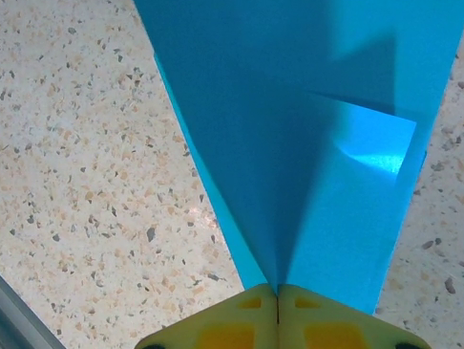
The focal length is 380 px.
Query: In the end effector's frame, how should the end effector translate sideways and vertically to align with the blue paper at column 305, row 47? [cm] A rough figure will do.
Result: right by 1 cm, up by 5 cm
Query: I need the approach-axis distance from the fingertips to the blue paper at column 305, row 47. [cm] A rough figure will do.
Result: 5 cm
